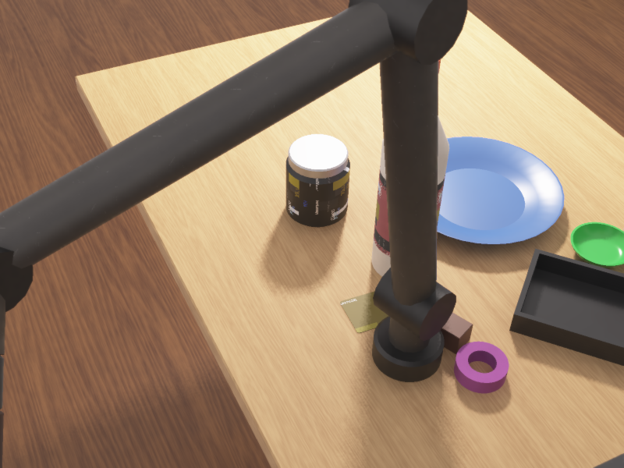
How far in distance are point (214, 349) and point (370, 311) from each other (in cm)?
19.2

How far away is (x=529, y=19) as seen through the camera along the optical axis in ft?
10.385

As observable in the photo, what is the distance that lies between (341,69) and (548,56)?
8.273ft

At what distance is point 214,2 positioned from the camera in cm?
321.5

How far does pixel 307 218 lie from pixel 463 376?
0.306 meters

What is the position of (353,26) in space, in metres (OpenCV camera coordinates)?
(0.030, -0.150, 0.633)

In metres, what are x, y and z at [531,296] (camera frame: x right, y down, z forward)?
(0.269, 0.077, 1.069)

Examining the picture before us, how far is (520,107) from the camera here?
1.370 meters

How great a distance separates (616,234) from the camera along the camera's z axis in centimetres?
114.0

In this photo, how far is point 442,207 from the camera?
1185 mm

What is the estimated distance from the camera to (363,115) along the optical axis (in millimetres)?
1347

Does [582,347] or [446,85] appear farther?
[446,85]

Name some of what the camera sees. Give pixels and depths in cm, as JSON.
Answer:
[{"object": "jar", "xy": [317, 180], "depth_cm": 110.0}, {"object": "bowl", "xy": [599, 244], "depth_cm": 113.8}]

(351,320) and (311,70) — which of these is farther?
(351,320)

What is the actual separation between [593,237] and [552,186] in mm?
96

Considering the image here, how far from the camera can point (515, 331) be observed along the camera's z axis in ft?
3.380

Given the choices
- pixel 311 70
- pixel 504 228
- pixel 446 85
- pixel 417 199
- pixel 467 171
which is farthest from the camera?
pixel 446 85

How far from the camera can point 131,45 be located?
2.987 metres
